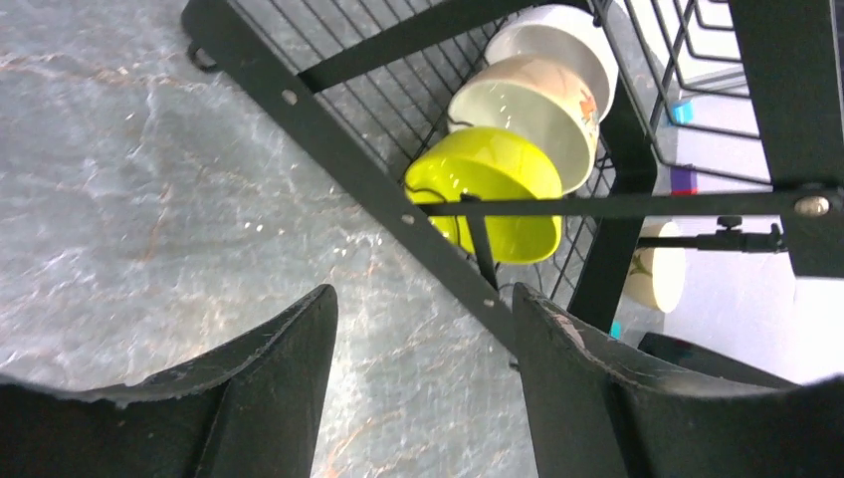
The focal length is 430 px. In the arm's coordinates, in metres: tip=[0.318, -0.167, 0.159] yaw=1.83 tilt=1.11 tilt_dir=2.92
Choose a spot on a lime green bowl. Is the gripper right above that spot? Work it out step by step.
Lime green bowl: pixel (485, 163)
Where the gripper would land: (257, 279)
Gap right in the picture ≈ 0.094 m
Gap up in the picture ≈ 0.067 m
Picture right, in the arm's axes = (cos(yaw), sin(yaw)) = (cos(1.83), sin(1.83)) = (-0.256, 0.967)
Picture up, in the arm's axes = (-sin(yaw), cos(yaw)) = (-0.967, -0.256)
Move = gap right · picture right + gap up · picture up = 0.094 · (-0.256, 0.967) + 0.067 · (-0.967, -0.256) = (-0.089, 0.074) m
Target = tip + move = (0.318, -0.167) + (-0.089, 0.074) = (0.229, -0.093) m
Length of the move = √((-0.089)² + 0.074²) = 0.116 m
Lined up (within 0.02 m)? 0.116 ≥ 0.02, so no
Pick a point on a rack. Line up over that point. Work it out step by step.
Rack: pixel (352, 67)
Where the gripper would land: (257, 279)
Gap right in the picture ≈ -0.004 m
Gap up in the picture ≈ 0.092 m
Picture right, in the arm's axes = (cos(yaw), sin(yaw)) = (cos(1.83), sin(1.83)) = (-0.256, 0.967)
Picture up, in the arm's axes = (-sin(yaw), cos(yaw)) = (-0.967, -0.256)
Move = gap right · picture right + gap up · picture up = -0.004 · (-0.256, 0.967) + 0.092 · (-0.967, -0.256) = (-0.088, -0.027) m
Target = tip + move = (0.318, -0.167) + (-0.088, -0.027) = (0.230, -0.194) m
Length of the move = √((-0.088)² + (-0.027)²) = 0.092 m
Already lined up (within 0.02 m)? 0.092 ≥ 0.02, so no
